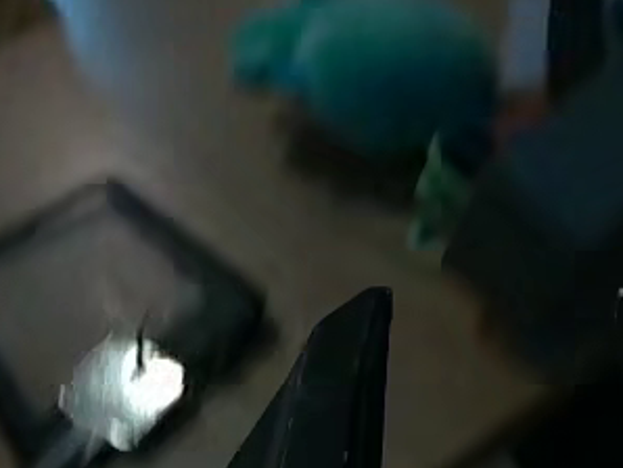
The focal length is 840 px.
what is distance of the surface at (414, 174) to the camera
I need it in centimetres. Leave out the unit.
27.1
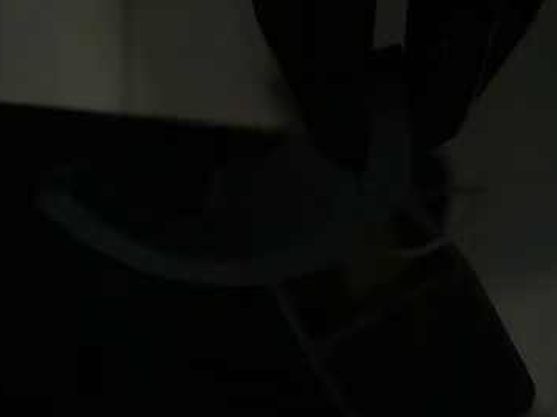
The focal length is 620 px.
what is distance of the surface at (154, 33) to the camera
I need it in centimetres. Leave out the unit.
70.1
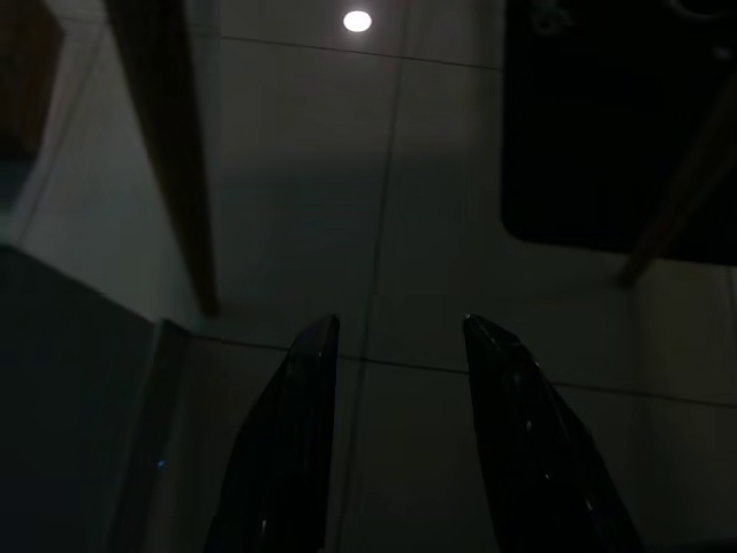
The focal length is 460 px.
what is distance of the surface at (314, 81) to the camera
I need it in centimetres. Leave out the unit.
90.4
